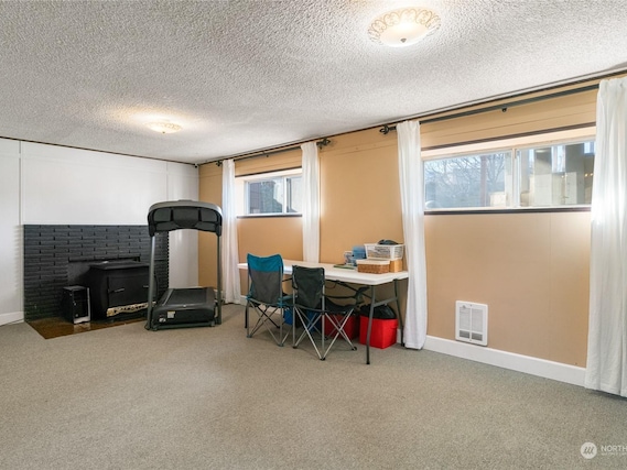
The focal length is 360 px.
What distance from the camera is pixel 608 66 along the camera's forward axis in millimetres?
2698

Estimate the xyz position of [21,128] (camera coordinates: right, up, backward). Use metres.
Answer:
(-3.46, 1.27, -4.22)

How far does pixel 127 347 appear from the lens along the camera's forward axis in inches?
151

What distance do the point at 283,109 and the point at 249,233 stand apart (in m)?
2.67

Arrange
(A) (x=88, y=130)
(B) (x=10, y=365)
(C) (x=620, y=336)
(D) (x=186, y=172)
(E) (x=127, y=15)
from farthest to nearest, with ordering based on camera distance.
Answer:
(D) (x=186, y=172) > (A) (x=88, y=130) > (B) (x=10, y=365) > (C) (x=620, y=336) > (E) (x=127, y=15)

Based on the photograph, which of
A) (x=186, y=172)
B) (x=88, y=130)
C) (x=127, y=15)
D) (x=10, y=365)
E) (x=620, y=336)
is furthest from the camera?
(x=186, y=172)

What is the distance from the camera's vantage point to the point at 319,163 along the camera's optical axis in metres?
4.74

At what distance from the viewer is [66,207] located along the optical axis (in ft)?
17.1

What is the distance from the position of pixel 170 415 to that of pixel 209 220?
2.75m

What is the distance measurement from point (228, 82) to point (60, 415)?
109 inches

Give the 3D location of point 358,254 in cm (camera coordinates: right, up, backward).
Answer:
(51, -23, -409)

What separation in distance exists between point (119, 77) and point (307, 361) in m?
2.93

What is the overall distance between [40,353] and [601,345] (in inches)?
198

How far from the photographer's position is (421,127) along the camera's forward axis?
3829 millimetres

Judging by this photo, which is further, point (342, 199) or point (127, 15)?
point (342, 199)

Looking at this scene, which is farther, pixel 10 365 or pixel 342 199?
pixel 342 199

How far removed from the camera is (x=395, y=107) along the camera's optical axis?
11.7 feet

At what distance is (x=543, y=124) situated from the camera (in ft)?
10.2

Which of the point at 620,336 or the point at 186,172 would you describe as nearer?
the point at 620,336

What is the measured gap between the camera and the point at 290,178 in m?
5.51

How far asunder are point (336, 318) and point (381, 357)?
0.80 meters

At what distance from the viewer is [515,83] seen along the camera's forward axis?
2.99m

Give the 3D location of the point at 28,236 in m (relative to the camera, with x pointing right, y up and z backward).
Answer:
(-3.89, -0.02, -4.85)
